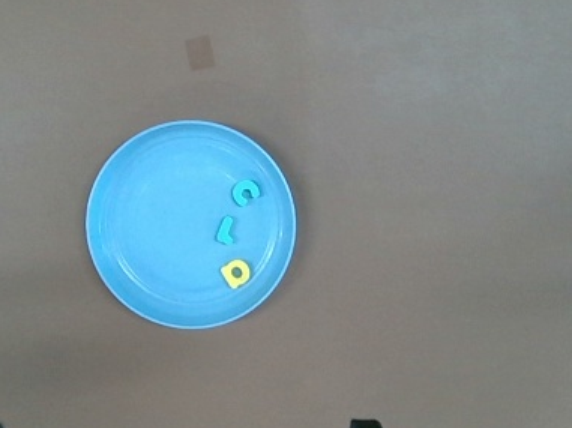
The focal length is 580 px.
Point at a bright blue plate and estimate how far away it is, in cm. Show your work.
Pixel: (161, 197)
Edges: (86, 224), (295, 224)
Size in the image = 295 − 86 = 209 px
Real size ≈ 19.7 cm
Distance = focal length × real size ÷ size in the image = 580 × 19.7 ÷ 209 = 54.7 cm
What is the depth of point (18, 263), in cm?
57.9
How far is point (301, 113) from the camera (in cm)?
55.5
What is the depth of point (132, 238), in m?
0.56
